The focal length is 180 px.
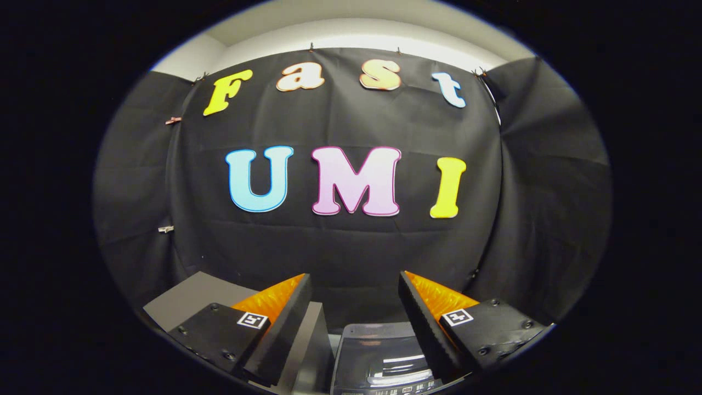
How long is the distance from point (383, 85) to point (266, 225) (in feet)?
2.985

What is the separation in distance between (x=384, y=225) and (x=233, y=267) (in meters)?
0.822

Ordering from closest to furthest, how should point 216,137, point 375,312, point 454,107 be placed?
point 216,137, point 454,107, point 375,312

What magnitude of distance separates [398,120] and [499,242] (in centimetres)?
93.5

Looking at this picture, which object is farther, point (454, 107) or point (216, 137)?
point (454, 107)

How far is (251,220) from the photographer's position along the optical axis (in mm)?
682

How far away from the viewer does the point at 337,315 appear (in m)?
0.778

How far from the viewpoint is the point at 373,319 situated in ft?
2.630

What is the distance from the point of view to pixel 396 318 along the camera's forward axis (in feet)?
2.679

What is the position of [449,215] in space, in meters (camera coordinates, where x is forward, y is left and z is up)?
(0.761, -0.447, -0.085)

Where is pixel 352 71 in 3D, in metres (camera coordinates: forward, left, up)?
(0.634, 0.016, 0.723)

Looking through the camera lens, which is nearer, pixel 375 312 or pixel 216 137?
pixel 216 137

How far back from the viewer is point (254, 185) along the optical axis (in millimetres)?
665

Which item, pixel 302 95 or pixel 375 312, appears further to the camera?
pixel 375 312

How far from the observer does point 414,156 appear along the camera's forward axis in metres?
0.712

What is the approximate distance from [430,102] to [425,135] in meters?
0.227

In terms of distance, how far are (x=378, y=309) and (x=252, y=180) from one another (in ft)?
3.231

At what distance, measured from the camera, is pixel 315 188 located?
69.2 cm

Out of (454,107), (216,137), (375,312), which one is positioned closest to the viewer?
(216,137)

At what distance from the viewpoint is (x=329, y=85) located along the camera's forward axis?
0.638m

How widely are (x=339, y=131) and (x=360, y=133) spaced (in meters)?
0.086

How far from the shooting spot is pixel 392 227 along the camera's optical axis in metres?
0.740

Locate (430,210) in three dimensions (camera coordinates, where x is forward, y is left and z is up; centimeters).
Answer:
(74.7, -33.6, -5.2)
